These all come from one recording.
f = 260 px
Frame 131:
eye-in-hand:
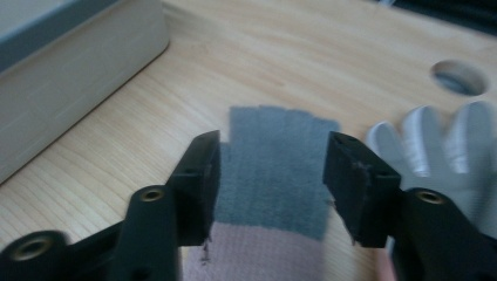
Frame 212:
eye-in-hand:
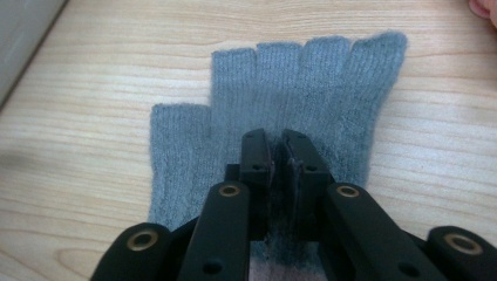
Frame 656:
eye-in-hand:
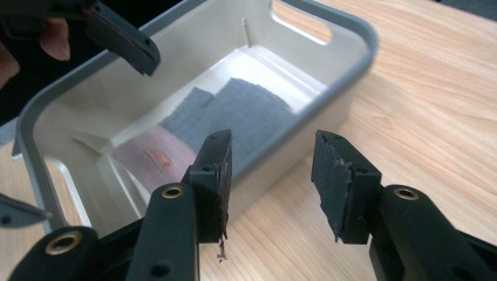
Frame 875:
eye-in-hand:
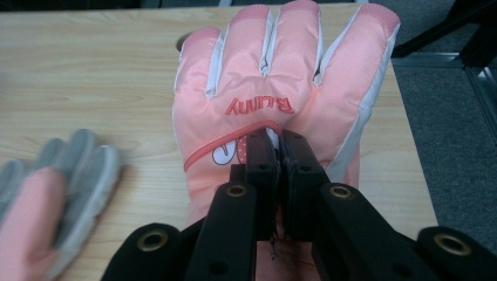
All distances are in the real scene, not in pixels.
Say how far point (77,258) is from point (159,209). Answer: That's roughly 3.0 in.
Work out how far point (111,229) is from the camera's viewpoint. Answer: About 8.7 in.
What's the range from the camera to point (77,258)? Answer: Roughly 8.3 in from the viewpoint.
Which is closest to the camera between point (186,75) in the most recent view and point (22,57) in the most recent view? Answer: Point (186,75) in the most recent view sits closer.
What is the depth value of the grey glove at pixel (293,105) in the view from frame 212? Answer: It's roughly 4.2 in from the lens.
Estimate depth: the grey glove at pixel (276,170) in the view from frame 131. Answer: It's roughly 7.3 in from the lens.
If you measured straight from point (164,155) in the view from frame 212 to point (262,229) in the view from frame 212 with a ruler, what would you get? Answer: Around 2.2 in.
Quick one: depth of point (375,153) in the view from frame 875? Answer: I'd say 9.4 in.
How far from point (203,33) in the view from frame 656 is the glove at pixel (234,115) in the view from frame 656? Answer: It comes to 4.5 in.
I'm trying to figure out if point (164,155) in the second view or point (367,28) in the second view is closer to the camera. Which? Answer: Point (164,155) in the second view is the nearer one.
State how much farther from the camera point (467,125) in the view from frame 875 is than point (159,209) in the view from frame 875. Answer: I'd say 26.9 in.
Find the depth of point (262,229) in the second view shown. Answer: Close to 2.9 in.
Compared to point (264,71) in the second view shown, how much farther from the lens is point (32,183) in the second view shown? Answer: 0.8 in behind.
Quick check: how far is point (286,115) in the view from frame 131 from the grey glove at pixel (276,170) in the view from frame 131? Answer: I'd say 2.1 in.
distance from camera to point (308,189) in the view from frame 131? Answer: 7.0 in or so.
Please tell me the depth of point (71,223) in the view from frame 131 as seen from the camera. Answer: It's roughly 7.0 in from the lens.
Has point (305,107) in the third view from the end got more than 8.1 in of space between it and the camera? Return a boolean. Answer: false
